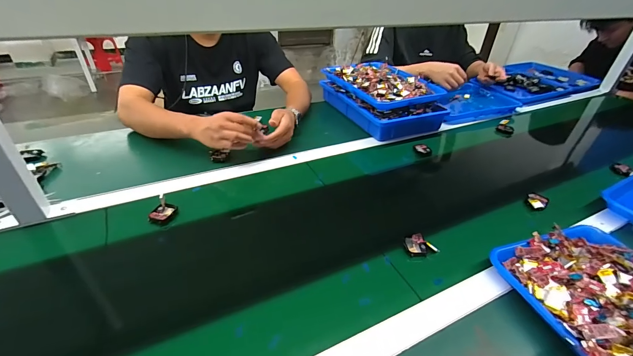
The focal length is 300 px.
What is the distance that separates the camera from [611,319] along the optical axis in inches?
14.69

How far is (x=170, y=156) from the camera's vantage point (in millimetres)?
839

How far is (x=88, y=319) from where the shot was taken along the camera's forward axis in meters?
0.640

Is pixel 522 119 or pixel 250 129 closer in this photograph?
pixel 250 129

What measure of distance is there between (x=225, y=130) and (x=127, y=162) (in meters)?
0.336

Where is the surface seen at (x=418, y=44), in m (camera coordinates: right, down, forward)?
(0.429, -0.560, 1.276)

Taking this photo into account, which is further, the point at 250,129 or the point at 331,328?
the point at 250,129

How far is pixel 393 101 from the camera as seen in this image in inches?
31.93

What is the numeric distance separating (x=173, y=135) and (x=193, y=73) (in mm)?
308

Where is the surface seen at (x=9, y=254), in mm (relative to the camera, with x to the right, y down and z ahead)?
(-507, 126, 500)

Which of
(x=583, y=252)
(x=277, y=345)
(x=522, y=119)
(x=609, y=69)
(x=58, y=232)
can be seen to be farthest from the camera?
(x=522, y=119)

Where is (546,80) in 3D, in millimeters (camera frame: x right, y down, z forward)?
(999, -424, 1317)

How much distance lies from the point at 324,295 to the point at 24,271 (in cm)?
51.9

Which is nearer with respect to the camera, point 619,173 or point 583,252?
point 583,252

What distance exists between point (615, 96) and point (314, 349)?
67.21 inches

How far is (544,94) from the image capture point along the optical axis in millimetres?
1158

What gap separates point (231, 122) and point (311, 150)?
209 millimetres

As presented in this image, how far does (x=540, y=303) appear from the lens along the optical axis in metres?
0.405

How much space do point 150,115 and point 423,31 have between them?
1078mm

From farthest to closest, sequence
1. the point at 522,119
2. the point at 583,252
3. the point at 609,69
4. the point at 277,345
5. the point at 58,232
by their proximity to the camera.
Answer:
the point at 522,119 > the point at 609,69 > the point at 58,232 > the point at 583,252 > the point at 277,345

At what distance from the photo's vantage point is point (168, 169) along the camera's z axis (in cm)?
84.7

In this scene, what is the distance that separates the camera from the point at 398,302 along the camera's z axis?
43.6 centimetres

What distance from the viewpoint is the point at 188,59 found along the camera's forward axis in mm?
904
